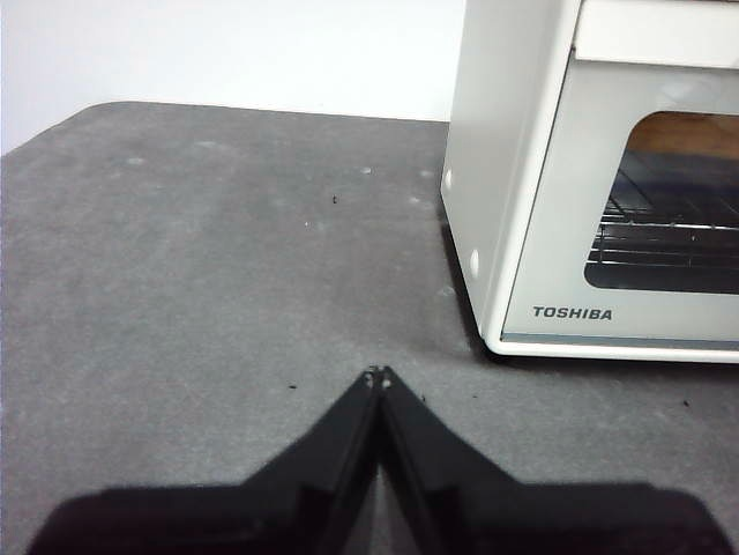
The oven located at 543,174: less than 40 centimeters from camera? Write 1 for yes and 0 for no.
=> 1
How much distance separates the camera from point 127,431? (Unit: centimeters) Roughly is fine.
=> The depth is 25 centimeters.
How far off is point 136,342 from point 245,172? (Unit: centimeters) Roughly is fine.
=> Around 26 centimeters, point to point.
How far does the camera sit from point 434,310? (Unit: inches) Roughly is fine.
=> Roughly 14 inches from the viewpoint.
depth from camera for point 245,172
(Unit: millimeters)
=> 526 millimeters from the camera.
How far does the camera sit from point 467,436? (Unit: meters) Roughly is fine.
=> About 0.26 meters.
